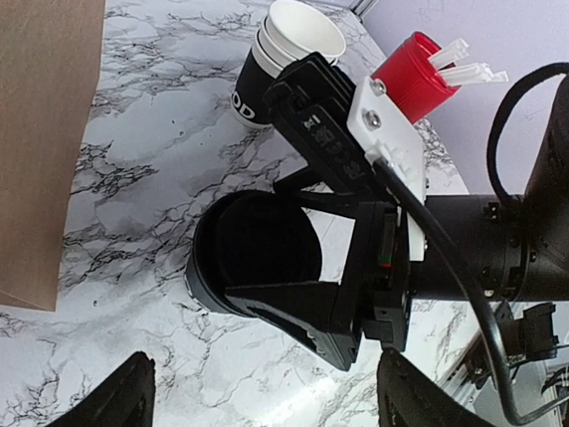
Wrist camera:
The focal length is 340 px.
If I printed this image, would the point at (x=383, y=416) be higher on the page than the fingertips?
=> no
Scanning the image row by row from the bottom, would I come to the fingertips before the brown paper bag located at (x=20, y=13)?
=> yes
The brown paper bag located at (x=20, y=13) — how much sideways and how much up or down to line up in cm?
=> 10.8 cm to the left, then 11.5 cm up
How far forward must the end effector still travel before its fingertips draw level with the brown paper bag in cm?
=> 6.8 cm
